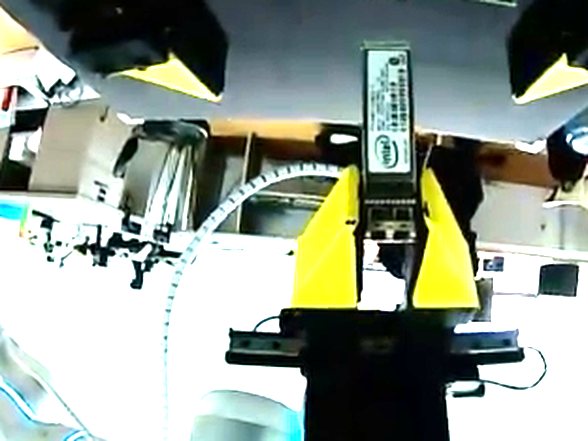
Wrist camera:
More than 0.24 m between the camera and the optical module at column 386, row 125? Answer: no
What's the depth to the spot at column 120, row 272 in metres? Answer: 2.96
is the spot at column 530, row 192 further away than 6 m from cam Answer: no
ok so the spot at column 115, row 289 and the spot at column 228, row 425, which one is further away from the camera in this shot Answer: spot at column 115, row 289
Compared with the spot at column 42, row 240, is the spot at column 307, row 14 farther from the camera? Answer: no
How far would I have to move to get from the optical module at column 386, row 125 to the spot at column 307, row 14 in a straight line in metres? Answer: 0.30
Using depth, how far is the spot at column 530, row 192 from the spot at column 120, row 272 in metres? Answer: 3.36
